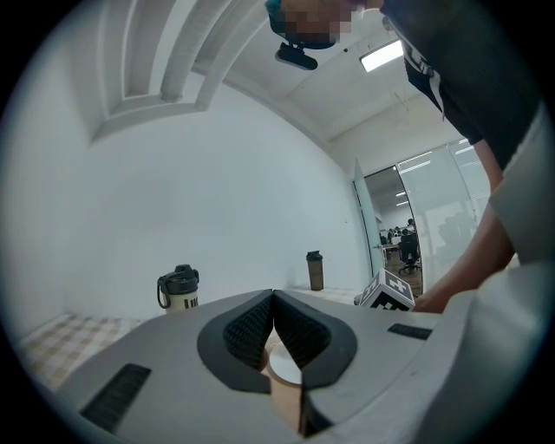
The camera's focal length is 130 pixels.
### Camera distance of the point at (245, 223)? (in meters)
0.664 m

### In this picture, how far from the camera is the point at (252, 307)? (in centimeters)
7.1 cm

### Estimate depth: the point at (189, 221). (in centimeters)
48.5 cm

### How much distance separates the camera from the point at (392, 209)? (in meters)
2.155 m

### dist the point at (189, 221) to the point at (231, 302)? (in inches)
21.0 in

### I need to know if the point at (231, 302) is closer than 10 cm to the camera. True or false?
true

